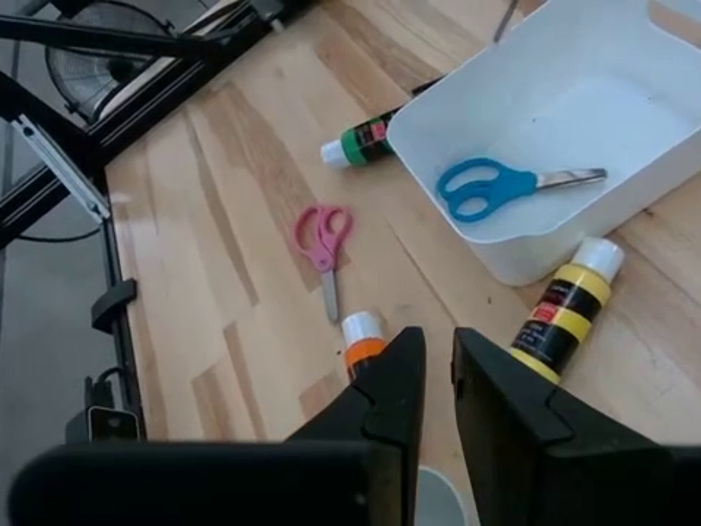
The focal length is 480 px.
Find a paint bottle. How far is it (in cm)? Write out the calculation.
Position in the image: (551, 335)
Endpoints: (545, 290), (592, 318)
Apparent span = sqrt((592 - 545)**2 + (318 - 290)**2) = 55 px
Physical span ~ 3.0 cm
Distance = focal length * physical span / apparent span = 480 * 3.0 / 55 = 26.2 cm
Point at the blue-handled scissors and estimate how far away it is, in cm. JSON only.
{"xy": [516, 183], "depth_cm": 35.3}
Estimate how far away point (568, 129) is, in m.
0.366
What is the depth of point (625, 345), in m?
0.285
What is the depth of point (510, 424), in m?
0.068
